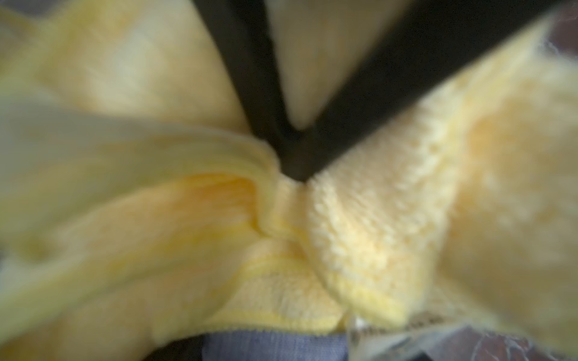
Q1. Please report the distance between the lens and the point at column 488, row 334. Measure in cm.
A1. 8.8 cm from the camera.

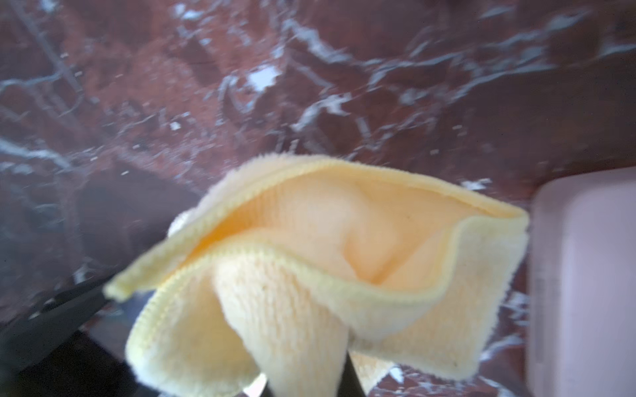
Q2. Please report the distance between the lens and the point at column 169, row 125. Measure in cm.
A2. 17.4 cm from the camera.

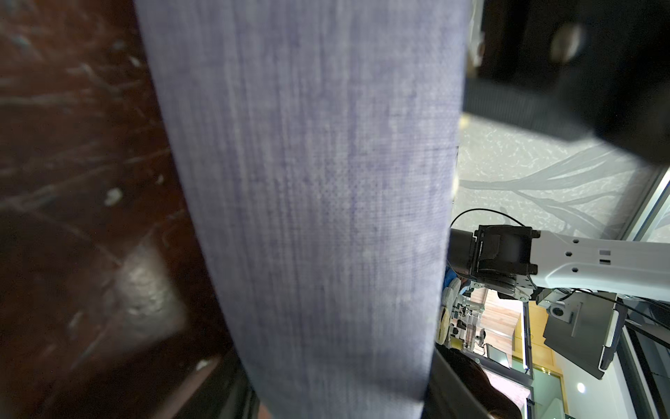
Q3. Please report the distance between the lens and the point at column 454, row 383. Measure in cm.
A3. 7.2 cm from the camera.

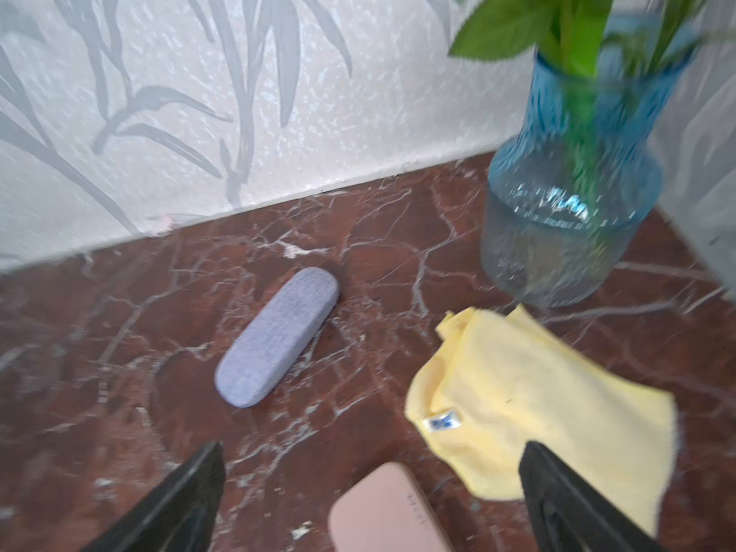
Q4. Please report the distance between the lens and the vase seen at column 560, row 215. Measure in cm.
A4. 22.6 cm from the camera.

